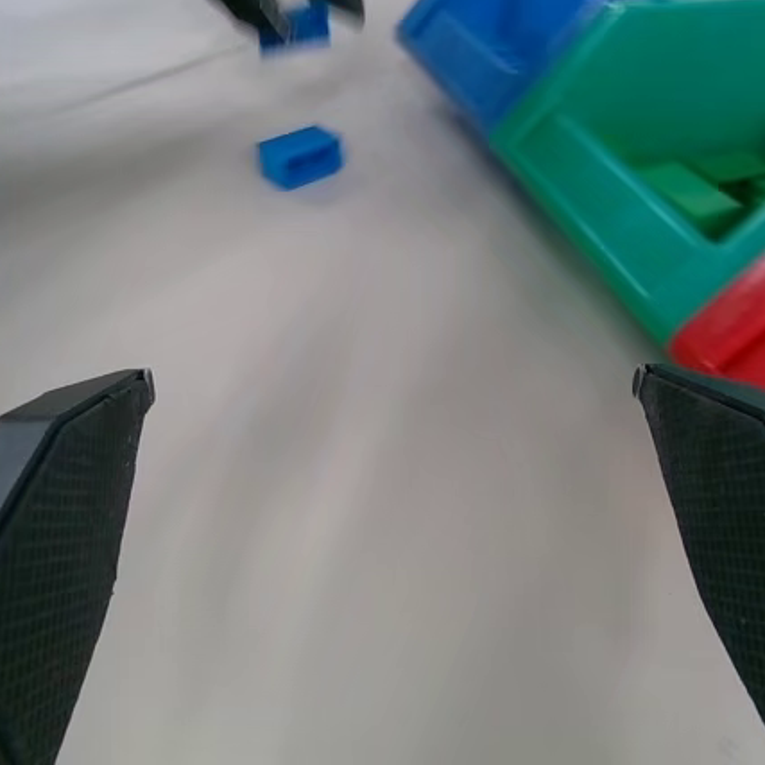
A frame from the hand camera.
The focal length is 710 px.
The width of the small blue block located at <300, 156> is 2 cm.
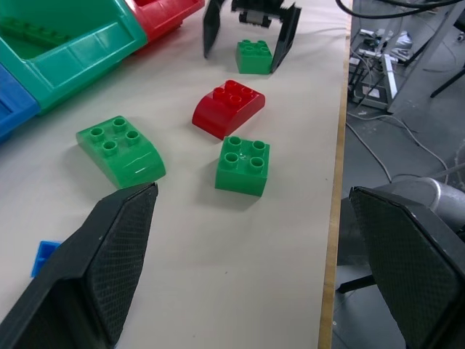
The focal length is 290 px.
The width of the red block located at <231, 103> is 3 cm.
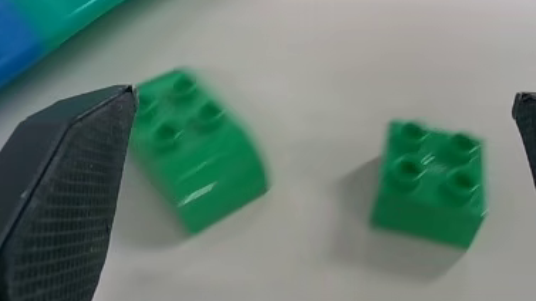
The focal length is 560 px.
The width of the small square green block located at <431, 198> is 3 cm.
